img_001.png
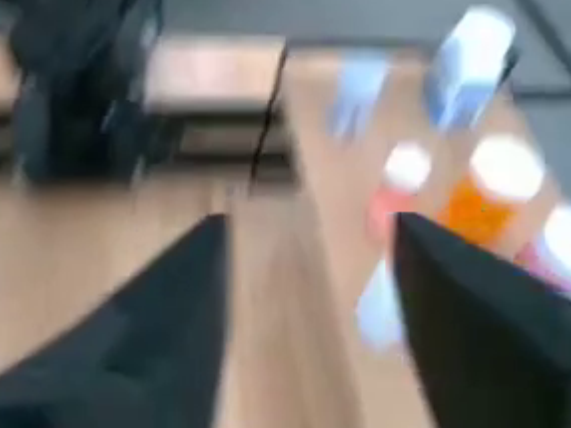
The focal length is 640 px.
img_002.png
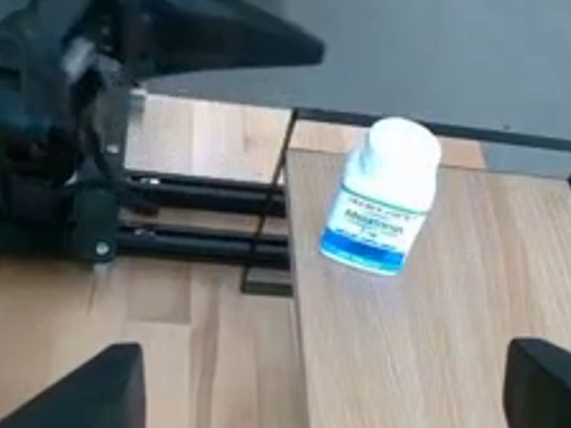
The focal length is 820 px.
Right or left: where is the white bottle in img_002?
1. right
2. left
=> 1
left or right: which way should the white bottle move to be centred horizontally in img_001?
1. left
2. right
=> 1
